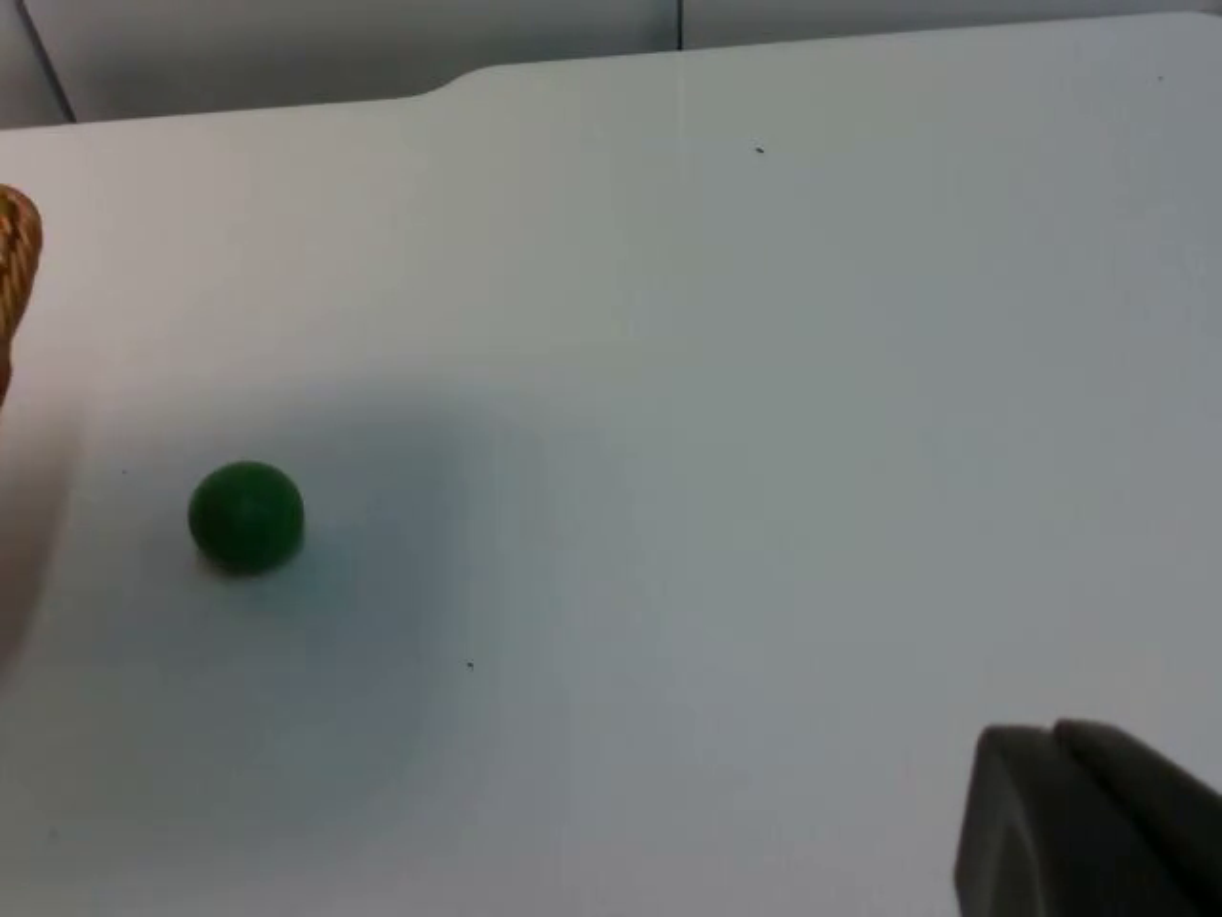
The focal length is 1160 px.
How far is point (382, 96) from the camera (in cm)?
78.1
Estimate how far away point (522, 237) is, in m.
0.616
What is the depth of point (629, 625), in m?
0.447
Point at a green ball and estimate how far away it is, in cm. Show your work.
Position in the image: (249, 511)
Opposite edges: (198, 542), (298, 491)
Span in pixels = sqrt((298 - 198)^2 + (542 - 491)^2) = 112 px
Real span: about 4.3 cm
Depth = focal length * real span / span in pixels = 1160 * 4.3 / 112 = 44.5 cm
